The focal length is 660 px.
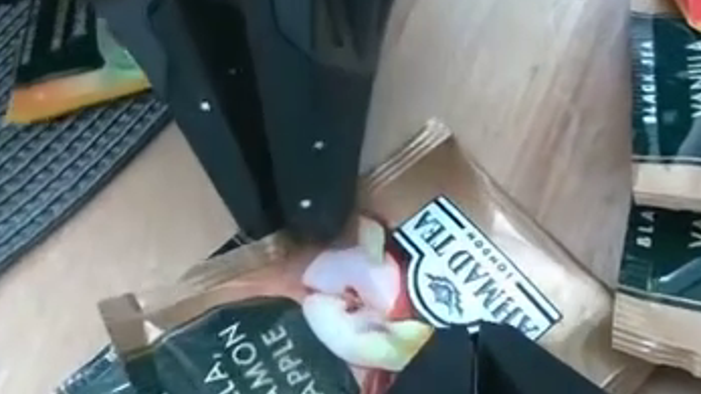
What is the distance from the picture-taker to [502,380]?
8.5cm

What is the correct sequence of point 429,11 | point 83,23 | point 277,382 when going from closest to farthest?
point 277,382, point 429,11, point 83,23

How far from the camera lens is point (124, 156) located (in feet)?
0.458

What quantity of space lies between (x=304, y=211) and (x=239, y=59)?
30 mm

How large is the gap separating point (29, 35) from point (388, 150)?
0.098 meters

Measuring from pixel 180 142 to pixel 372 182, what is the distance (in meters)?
0.043

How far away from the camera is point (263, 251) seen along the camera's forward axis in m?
0.122

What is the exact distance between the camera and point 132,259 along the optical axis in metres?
0.128

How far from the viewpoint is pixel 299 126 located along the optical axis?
119 mm

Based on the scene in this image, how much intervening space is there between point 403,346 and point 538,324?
0.022 meters

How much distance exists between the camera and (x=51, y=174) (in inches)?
5.61

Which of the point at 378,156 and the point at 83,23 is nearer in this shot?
the point at 378,156

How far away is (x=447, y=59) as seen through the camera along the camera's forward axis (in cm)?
13.2

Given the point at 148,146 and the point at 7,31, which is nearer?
the point at 148,146

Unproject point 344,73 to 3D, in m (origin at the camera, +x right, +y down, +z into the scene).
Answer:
(-0.001, -0.022, 0.118)

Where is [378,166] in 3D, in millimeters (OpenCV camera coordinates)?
(6, -6, 124)

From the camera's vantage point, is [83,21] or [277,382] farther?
[83,21]

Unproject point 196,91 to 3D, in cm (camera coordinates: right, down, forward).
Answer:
(-2.6, -1.8, 11.6)

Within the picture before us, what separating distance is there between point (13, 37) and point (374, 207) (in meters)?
0.106

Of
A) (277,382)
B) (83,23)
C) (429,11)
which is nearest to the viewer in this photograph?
(277,382)

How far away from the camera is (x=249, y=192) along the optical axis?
121 millimetres

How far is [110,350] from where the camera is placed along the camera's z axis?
0.121 metres
